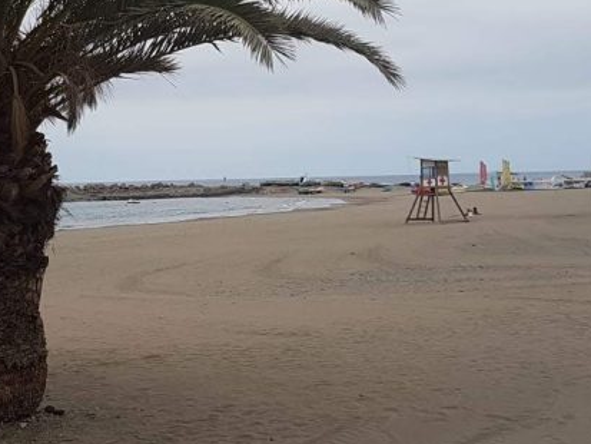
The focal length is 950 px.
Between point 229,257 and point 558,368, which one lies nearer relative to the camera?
point 558,368

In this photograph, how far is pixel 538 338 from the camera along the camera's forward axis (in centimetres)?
1183

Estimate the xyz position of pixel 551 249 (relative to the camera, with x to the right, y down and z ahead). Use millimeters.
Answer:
(5854, 588, 22945)

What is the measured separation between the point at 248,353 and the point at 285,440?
150 inches

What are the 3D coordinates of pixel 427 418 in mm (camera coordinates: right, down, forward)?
(1067, 1616, 8257)

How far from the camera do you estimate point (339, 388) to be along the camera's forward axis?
941 cm

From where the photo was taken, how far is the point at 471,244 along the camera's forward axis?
24642mm

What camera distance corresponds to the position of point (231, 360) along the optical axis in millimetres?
11005

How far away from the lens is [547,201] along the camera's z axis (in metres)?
46.8

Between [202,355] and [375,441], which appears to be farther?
[202,355]

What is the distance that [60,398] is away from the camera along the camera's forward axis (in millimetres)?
8939

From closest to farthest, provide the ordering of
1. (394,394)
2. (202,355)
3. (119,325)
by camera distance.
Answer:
(394,394) → (202,355) → (119,325)

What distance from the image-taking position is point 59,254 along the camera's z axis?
91.8 feet

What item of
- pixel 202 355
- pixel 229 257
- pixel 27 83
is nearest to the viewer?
pixel 27 83

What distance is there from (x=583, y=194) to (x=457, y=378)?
154ft

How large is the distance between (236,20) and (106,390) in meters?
4.57

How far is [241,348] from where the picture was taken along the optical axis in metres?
11.8

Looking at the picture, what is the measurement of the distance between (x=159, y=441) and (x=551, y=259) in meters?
14.9

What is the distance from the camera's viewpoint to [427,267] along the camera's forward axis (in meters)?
20.7

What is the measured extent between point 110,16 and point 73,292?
1201 centimetres

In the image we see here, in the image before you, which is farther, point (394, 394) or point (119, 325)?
point (119, 325)

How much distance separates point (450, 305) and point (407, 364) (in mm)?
4267

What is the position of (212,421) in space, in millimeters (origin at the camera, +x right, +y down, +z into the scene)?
(-725, 1689, 8248)
